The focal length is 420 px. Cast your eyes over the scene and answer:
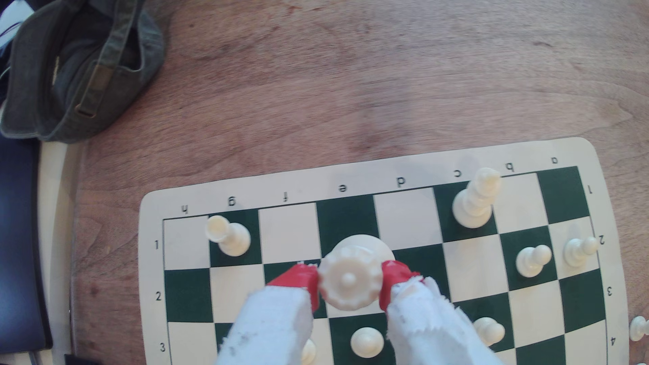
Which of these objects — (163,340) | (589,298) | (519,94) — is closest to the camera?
(589,298)

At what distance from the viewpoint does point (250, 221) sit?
265 mm

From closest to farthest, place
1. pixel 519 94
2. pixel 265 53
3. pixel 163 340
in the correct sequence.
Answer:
pixel 163 340
pixel 519 94
pixel 265 53

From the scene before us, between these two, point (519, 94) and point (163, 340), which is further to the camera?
point (519, 94)

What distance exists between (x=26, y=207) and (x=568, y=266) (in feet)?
1.529

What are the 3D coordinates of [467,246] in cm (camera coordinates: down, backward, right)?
(3.4, -24.4, 7.8)

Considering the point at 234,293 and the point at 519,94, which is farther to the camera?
the point at 519,94

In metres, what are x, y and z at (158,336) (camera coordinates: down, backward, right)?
(0.100, -0.246, -0.126)

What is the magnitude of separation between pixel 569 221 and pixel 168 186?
283 millimetres

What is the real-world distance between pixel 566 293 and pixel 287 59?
10.41 inches

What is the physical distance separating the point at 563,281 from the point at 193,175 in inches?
10.43

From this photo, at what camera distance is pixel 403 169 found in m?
0.265

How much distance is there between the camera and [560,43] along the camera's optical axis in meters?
0.288

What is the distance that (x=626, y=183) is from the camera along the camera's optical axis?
243mm

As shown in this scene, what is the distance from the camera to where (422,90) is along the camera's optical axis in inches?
11.18

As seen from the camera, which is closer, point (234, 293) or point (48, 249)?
point (234, 293)

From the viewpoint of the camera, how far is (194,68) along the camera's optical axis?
1.040ft

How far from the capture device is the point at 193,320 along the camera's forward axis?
248 mm

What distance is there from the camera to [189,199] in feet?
0.906

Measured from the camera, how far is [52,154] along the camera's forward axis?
32.5 centimetres

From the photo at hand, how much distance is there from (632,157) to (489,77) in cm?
13.7

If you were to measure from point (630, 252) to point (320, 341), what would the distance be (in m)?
0.227

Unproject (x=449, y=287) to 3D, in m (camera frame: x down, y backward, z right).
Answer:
(0.058, -0.237, 0.065)
